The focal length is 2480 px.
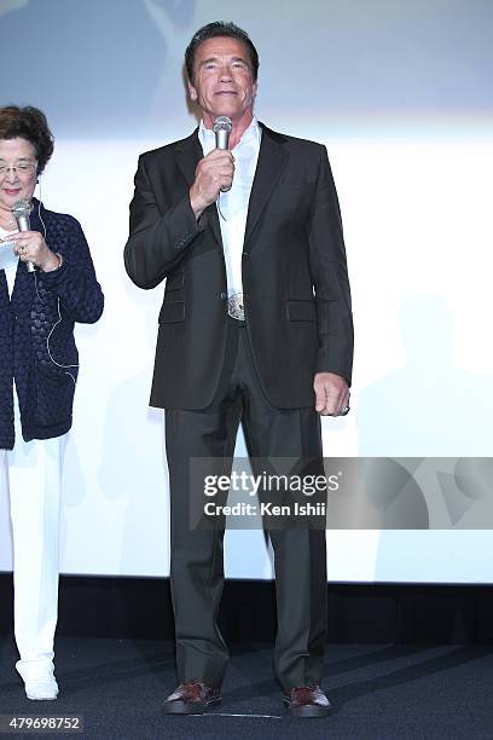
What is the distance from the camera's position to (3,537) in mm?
8195

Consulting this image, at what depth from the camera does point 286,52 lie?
7.89 m

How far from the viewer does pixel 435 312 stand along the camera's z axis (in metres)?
7.81

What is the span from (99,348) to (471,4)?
5.33 ft

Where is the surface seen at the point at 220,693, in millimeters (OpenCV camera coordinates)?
(-65, 807, 6187)

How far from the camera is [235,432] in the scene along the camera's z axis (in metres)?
6.05

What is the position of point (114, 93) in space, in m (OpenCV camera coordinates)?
(-0.43, -0.90, 8.04)

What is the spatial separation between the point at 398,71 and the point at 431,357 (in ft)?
2.98

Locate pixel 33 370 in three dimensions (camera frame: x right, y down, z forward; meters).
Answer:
(-0.53, 0.00, 6.17)

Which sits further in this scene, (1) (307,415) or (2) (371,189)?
(2) (371,189)

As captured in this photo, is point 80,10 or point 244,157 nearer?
point 244,157

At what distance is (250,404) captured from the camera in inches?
232

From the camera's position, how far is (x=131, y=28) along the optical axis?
8.05 meters

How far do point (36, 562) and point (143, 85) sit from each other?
227 cm

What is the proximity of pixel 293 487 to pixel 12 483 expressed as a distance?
751mm

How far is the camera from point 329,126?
7.86 m

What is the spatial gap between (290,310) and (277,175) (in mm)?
322

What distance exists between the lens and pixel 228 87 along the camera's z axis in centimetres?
573

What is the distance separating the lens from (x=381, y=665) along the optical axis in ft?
23.9

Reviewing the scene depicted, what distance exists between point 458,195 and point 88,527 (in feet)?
5.31
